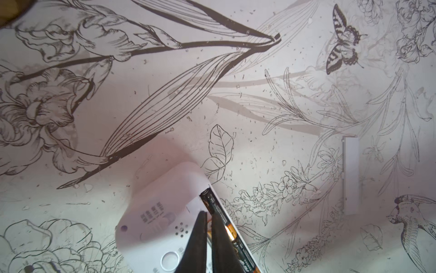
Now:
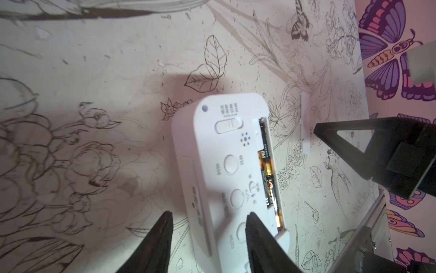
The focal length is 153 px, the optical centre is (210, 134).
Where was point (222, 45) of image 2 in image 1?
[227, 130]
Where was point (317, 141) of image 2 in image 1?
[374, 192]
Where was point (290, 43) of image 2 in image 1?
[325, 81]
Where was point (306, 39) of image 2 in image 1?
[353, 61]
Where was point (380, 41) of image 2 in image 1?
out of view
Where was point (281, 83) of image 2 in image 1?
[310, 139]
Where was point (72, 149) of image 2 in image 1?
[114, 259]
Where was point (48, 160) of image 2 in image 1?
[102, 269]
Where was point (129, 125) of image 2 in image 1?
hidden
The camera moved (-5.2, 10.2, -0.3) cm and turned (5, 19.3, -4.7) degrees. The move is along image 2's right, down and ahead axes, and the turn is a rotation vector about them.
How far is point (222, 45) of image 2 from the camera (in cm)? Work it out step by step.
Same point in image 1: (227, 130)
Lens distortion: small, but non-square pixels can throw off triangulation
Depth by eye ≈ 17.0 cm
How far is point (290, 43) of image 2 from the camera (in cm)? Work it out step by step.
Same point in image 1: (325, 81)
Lens distortion: small, but non-square pixels can throw off triangulation
Depth by eye ≈ 24.8 cm
